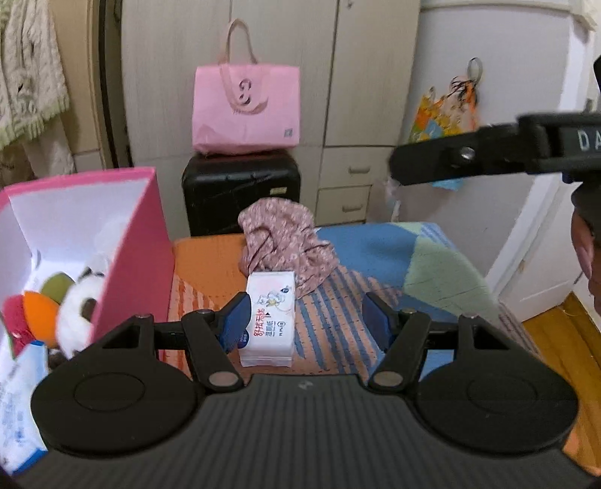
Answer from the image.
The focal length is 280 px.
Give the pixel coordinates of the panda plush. 80,305
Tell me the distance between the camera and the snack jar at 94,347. I don't see a snack jar.
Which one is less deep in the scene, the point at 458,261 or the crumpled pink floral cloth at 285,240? the crumpled pink floral cloth at 285,240
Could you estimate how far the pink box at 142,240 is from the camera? roughly 6.9 inches
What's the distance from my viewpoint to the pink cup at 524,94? I don't see a pink cup.
